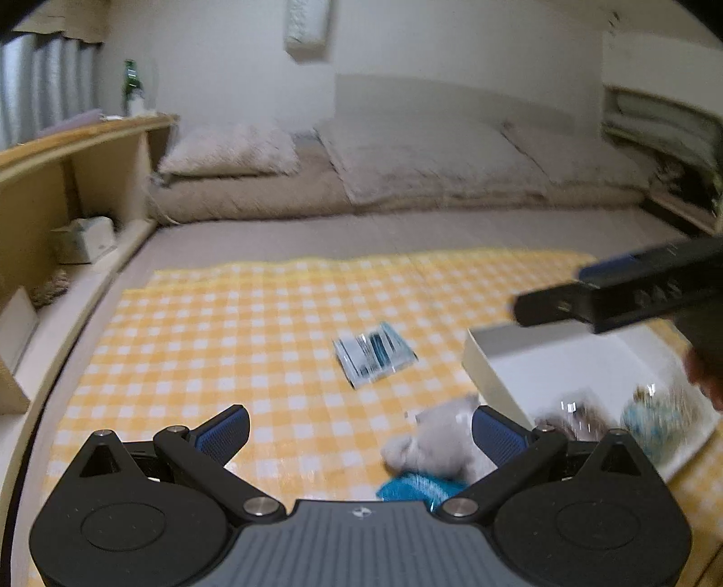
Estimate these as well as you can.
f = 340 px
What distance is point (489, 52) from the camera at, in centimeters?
93.8
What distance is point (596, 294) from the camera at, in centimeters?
12.2
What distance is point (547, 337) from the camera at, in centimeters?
42.5
